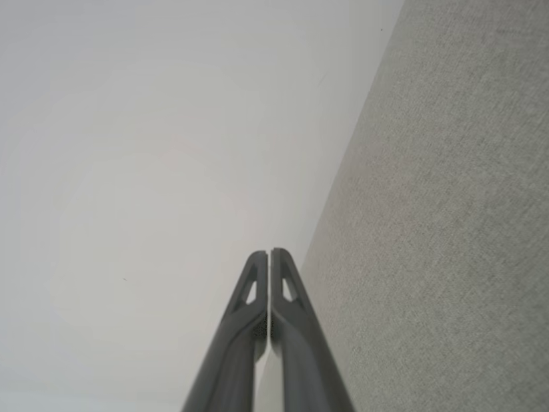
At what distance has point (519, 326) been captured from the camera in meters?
0.149

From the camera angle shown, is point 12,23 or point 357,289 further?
point 12,23

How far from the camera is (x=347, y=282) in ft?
1.033

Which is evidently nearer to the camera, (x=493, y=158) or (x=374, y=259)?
(x=493, y=158)

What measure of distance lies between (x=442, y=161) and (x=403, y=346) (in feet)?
0.407

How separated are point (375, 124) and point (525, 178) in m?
0.179

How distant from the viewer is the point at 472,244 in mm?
180

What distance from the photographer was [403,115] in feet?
0.888

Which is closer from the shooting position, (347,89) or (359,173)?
(359,173)

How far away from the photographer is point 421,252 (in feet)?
0.712

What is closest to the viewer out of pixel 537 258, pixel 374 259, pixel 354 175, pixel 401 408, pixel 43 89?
pixel 537 258

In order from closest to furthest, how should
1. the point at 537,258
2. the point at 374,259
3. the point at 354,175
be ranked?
1. the point at 537,258
2. the point at 374,259
3. the point at 354,175

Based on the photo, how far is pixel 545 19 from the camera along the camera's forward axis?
0.514 feet

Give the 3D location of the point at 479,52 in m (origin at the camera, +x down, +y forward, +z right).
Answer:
(-0.092, 0.197, 0.124)

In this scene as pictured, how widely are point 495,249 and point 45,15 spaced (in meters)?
0.545

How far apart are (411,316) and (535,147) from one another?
12.3cm

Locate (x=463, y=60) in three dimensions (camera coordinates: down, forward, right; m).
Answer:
(-0.094, 0.212, 0.122)

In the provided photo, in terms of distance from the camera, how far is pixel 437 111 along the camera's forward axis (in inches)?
8.93

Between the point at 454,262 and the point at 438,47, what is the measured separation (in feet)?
0.521

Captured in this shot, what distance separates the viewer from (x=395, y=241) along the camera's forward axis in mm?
248

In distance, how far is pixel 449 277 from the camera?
0.191 m

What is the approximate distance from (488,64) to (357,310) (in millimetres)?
203

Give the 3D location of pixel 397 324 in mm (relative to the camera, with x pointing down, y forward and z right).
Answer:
(81, 230, 85)
